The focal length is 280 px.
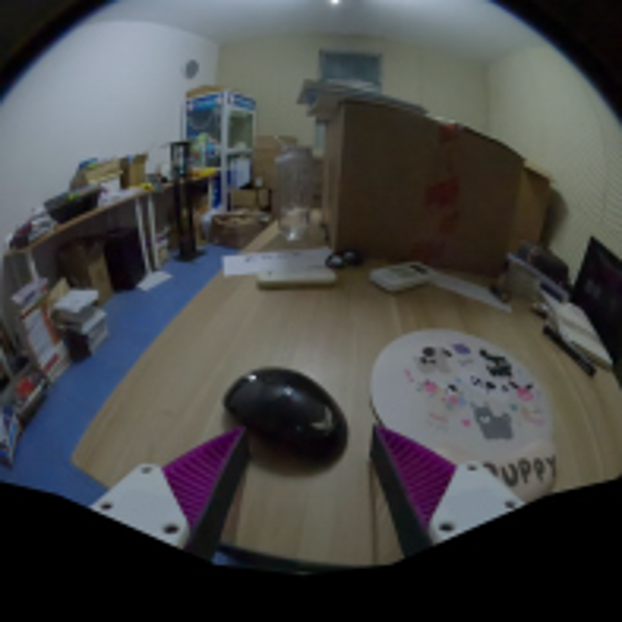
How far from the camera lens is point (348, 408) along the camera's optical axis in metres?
0.231

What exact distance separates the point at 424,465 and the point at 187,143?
2.888 meters

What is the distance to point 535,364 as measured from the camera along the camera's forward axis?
0.287 m

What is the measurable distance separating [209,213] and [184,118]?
154.4cm

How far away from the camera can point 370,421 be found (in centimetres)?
21.9

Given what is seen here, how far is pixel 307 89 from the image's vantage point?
0.416m

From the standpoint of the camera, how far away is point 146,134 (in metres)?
2.168

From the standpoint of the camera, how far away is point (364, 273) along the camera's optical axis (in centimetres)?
48.4

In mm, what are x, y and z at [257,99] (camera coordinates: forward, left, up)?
(3149, 768, 3186)

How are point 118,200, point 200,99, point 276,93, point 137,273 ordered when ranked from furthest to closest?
point 276,93 > point 200,99 > point 137,273 > point 118,200

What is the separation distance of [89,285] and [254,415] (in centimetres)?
215.1

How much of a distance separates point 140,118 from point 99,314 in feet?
7.597

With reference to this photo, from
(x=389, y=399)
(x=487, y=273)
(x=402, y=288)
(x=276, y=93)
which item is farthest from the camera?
(x=276, y=93)

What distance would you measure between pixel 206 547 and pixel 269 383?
0.146 metres

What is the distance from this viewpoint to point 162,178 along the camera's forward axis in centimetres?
224.4

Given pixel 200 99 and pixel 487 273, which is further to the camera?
pixel 200 99

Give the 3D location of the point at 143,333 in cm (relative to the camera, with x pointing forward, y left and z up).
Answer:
(145.6, 101.5, -12.3)

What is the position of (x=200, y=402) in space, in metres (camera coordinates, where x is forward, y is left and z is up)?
(0.224, 0.099, -0.081)

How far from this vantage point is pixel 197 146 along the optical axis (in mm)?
2741

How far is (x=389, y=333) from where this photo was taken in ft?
1.093

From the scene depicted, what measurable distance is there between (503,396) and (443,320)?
15.3cm

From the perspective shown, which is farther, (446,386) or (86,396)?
(86,396)
